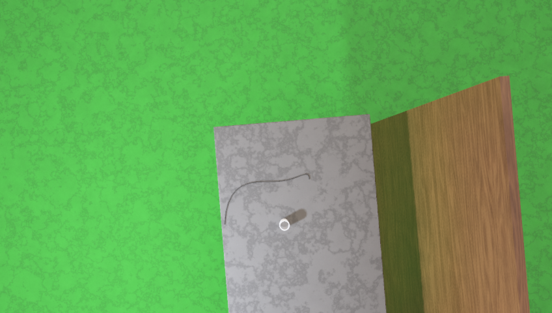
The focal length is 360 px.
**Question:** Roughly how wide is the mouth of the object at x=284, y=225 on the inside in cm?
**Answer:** Approximately 3 cm.

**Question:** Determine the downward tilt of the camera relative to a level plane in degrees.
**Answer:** Approximately 90°.

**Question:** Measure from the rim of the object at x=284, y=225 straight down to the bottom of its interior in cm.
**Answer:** Approximately 4 cm.

